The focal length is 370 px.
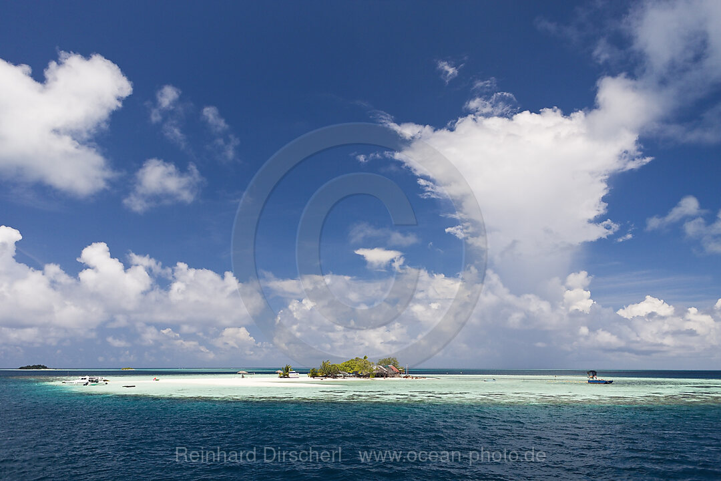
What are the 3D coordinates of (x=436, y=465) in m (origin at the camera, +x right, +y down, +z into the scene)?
(6.17, 18.34, 29.86)

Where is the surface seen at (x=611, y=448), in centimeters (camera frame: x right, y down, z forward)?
(2374, 1970, 3475)

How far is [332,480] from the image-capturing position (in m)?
26.5

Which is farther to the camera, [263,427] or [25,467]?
[263,427]

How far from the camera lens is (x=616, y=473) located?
27.8 m

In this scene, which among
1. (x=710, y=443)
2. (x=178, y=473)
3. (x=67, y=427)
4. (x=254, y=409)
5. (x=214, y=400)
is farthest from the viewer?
(x=214, y=400)

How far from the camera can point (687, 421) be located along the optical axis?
4806cm

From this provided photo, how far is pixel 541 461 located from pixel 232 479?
24.9 metres

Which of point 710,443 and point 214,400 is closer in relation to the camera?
point 710,443

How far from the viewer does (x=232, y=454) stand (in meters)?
32.9

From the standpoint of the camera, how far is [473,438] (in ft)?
126

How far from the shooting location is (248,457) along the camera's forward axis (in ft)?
105

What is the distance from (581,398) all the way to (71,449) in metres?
82.0

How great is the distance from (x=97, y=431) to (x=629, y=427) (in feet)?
206

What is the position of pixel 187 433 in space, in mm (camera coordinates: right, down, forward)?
(-19197, 21499, 40812)

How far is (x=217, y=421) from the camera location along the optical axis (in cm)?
4784

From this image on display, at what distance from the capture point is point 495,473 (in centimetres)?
2766

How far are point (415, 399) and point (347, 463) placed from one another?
4267 cm

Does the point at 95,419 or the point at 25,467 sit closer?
the point at 25,467

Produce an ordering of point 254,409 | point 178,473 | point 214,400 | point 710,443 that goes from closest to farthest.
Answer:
point 178,473 → point 710,443 → point 254,409 → point 214,400

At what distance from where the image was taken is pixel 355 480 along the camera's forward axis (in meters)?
26.4

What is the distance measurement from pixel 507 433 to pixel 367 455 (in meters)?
17.6

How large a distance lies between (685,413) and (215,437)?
65024 mm
